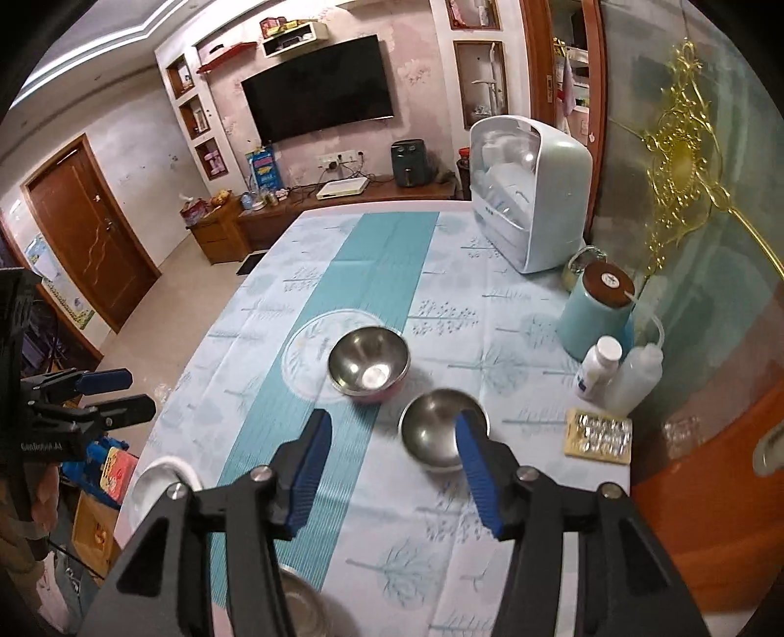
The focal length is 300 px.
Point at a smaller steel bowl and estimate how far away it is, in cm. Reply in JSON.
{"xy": [428, 416], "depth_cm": 36.9}
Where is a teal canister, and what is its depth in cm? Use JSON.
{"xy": [597, 308], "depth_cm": 33.8}
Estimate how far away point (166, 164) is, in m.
2.305
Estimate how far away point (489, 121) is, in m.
0.466
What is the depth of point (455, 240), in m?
0.666
